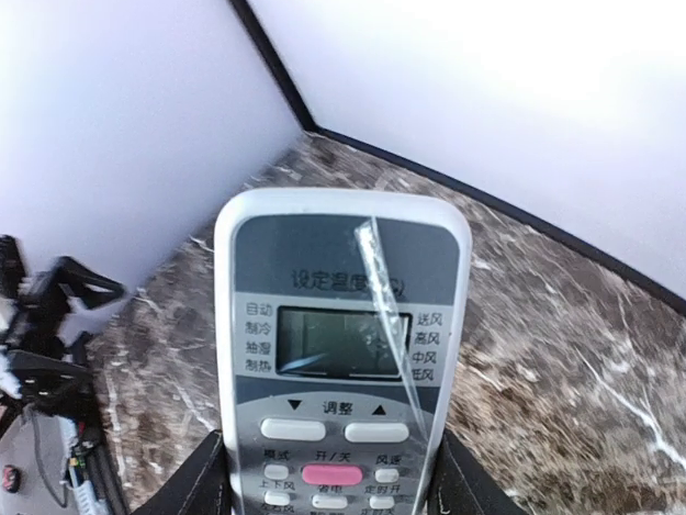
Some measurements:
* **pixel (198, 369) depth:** 53.2 cm
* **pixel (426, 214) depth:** 7.2 cm
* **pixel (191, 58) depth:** 62.0 cm
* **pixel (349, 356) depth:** 7.4 cm
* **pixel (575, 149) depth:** 35.4 cm
